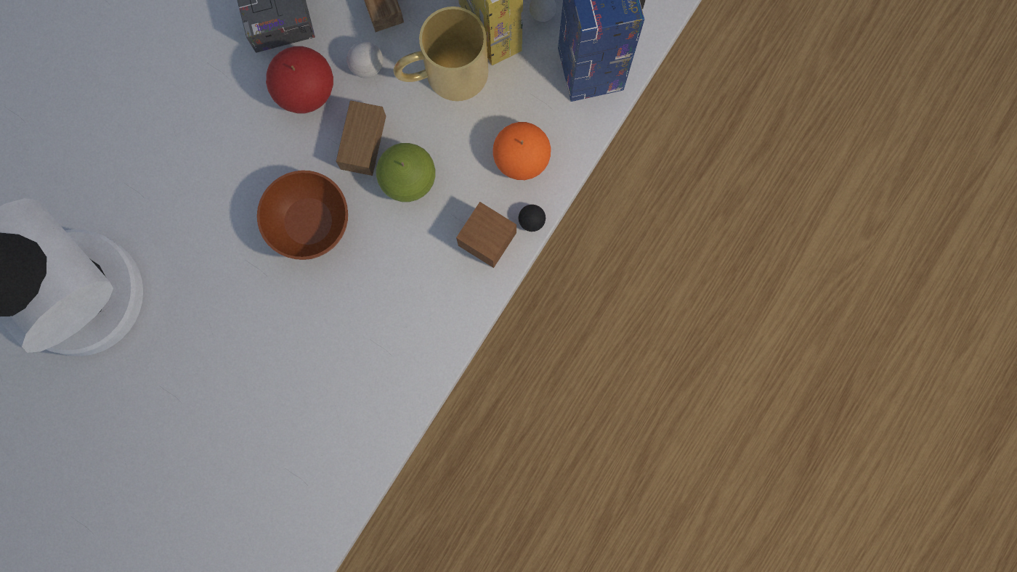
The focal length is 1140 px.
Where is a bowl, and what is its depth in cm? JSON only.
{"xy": [302, 215], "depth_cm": 134.6}
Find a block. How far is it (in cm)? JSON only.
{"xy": [361, 138], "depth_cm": 132.6}
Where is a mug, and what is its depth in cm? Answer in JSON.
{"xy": [452, 49], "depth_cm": 137.7}
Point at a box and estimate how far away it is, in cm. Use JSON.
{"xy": [598, 44], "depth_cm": 119.4}
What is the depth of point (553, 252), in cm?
204.2
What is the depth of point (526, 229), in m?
1.326
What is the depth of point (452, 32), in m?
1.343
